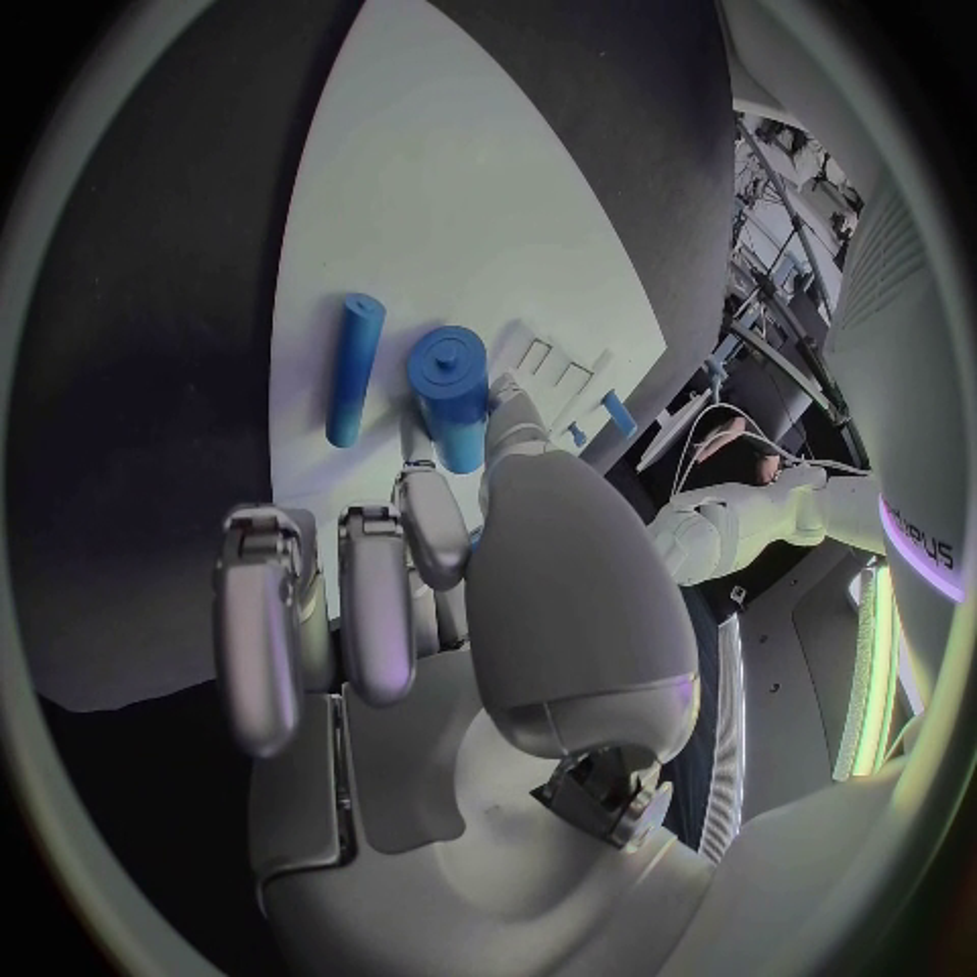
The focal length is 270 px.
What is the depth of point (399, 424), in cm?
13.6
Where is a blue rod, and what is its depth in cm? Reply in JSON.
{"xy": [353, 367], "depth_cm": 8.3}
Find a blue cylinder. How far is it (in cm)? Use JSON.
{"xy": [452, 393], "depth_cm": 10.0}
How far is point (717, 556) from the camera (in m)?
0.297
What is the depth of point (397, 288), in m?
0.087
